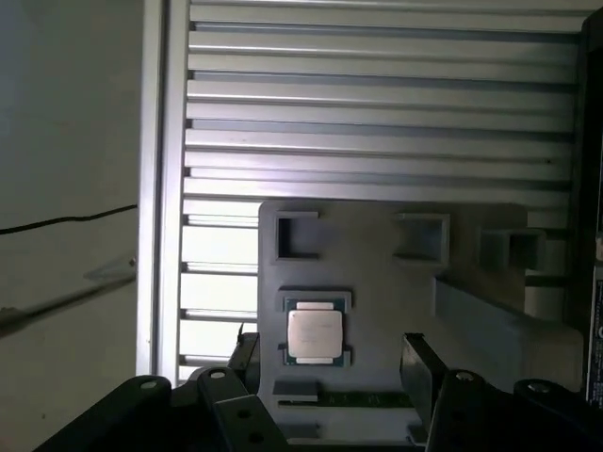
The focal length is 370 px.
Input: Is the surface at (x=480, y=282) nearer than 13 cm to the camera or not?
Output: Nope
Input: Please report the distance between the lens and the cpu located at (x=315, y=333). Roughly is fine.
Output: 29 cm
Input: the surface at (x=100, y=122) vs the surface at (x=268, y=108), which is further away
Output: The surface at (x=100, y=122)
